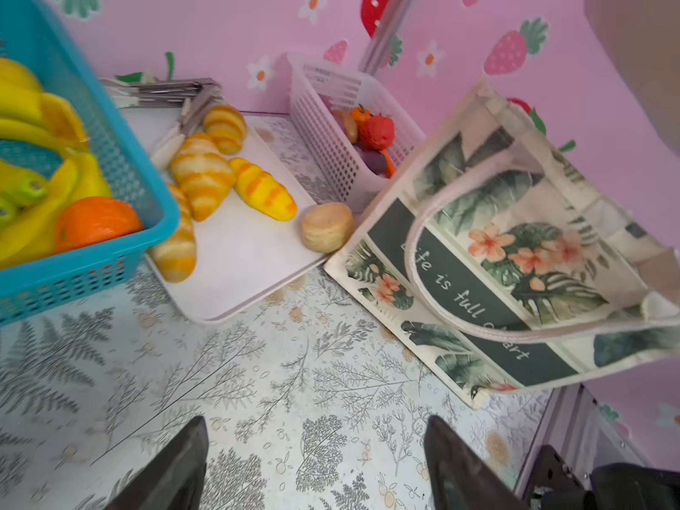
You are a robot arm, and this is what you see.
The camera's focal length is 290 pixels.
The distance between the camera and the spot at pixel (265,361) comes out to 30.8 cm.
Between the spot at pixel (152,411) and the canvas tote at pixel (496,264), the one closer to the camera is the spot at pixel (152,411).
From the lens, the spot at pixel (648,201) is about 46.7 cm away.
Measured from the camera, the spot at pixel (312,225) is 41.0 cm away.
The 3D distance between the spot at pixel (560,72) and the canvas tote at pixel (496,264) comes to 38.8 cm.
